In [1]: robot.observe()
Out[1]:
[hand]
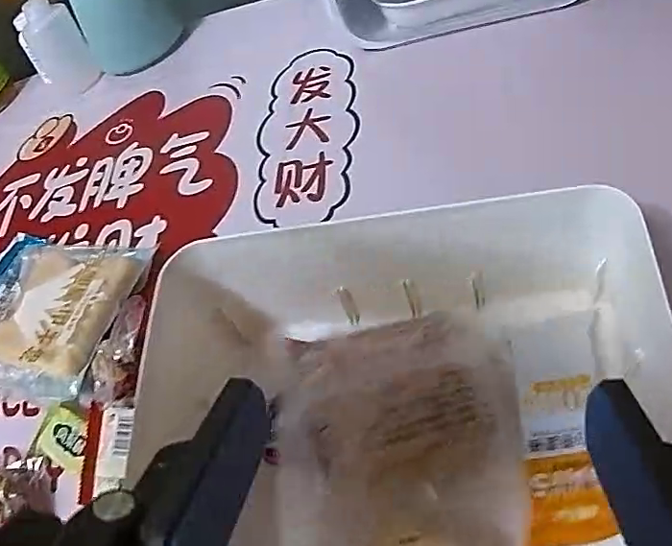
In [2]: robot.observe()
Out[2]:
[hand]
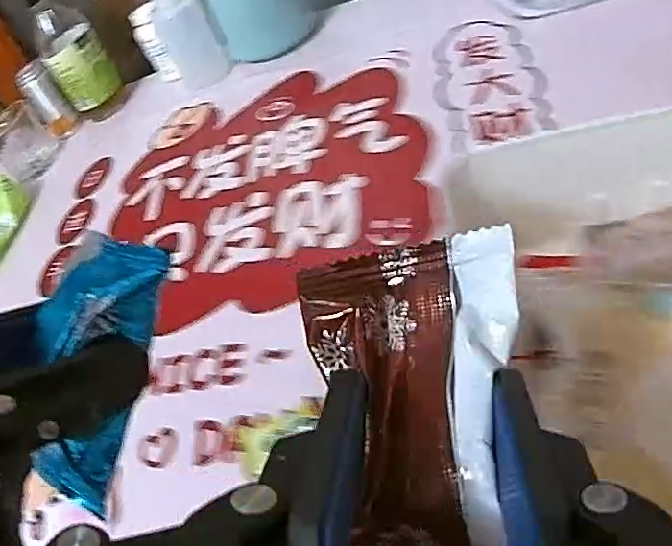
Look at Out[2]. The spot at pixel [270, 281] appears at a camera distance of 0.426 m.
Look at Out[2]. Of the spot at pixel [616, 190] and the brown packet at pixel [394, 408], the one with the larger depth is the spot at pixel [616, 190].
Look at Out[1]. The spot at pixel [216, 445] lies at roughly 0.100 m from the camera.
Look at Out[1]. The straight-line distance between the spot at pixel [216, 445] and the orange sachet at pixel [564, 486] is 0.206 m.
